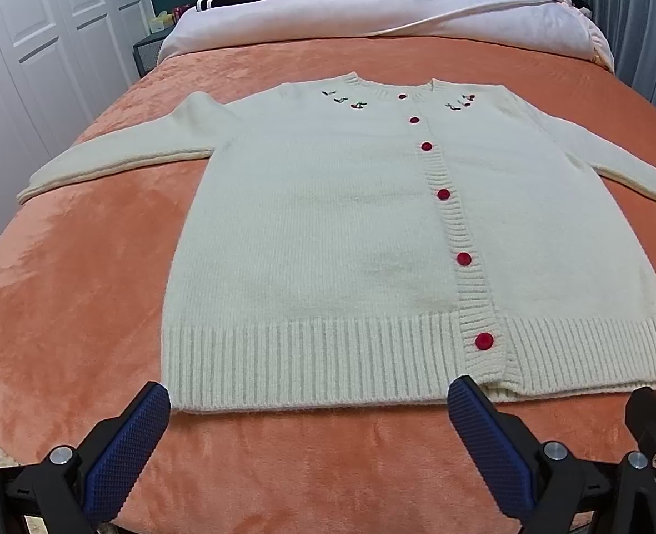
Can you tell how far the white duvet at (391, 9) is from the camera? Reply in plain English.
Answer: Close to 76.6 centimeters.
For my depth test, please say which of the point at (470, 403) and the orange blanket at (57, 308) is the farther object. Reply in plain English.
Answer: The orange blanket at (57, 308).
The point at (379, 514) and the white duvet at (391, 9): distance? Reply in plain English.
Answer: Straight line: 108.0 centimeters.
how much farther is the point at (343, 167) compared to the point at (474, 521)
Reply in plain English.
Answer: Just about 19.8 centimeters.
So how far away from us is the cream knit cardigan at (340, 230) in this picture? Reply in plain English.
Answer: Its depth is about 28.4 centimeters.
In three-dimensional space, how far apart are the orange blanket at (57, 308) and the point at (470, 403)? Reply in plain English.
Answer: About 33.0 centimeters.
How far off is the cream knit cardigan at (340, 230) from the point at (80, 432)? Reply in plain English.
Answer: It's about 25.9 centimeters.
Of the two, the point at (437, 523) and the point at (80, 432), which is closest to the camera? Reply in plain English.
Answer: The point at (437, 523), by the look of it.
